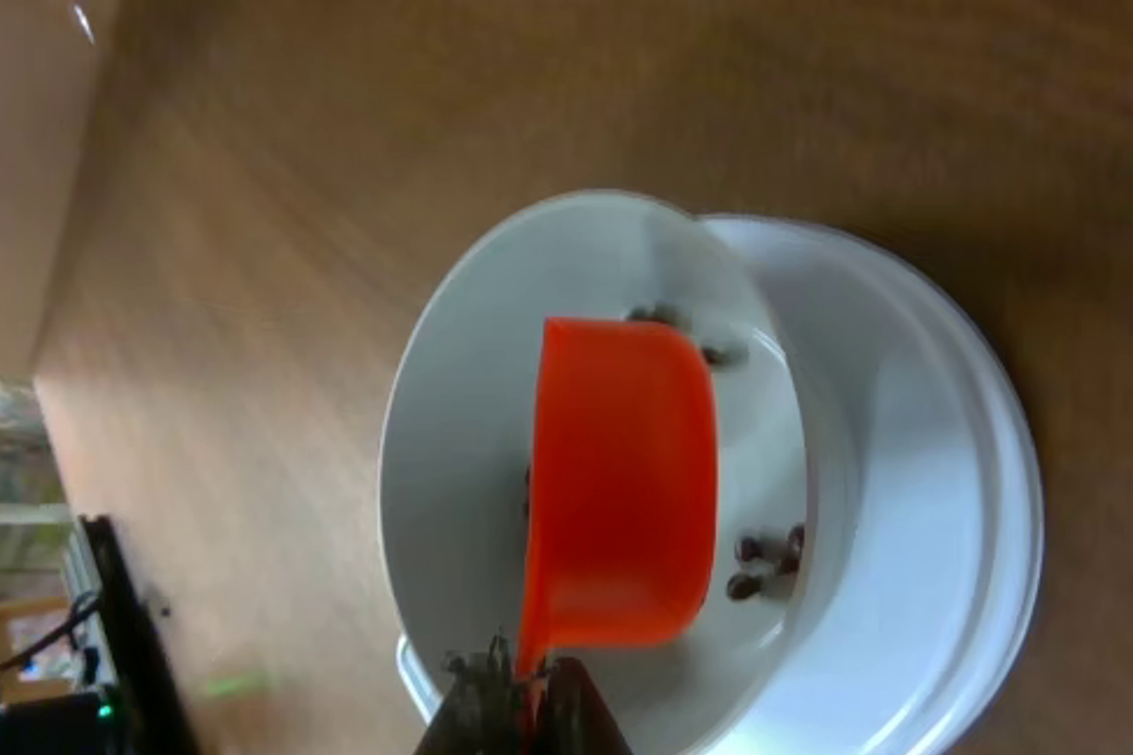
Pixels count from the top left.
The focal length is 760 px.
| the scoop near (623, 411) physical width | 27 mm |
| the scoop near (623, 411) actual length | 51 mm |
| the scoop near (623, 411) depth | 113 mm |
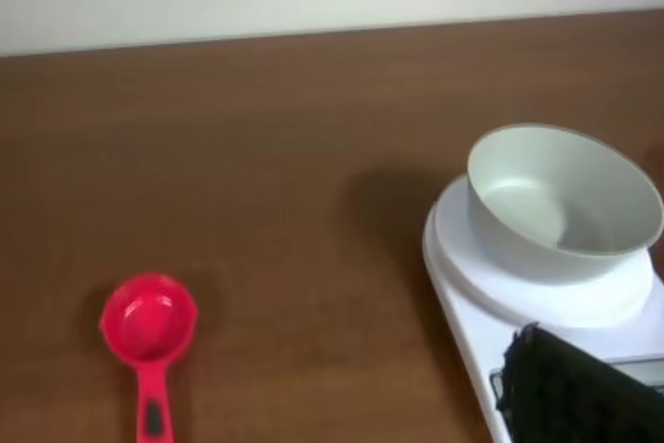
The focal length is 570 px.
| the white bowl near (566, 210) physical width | 121 mm |
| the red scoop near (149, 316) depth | 378 mm |
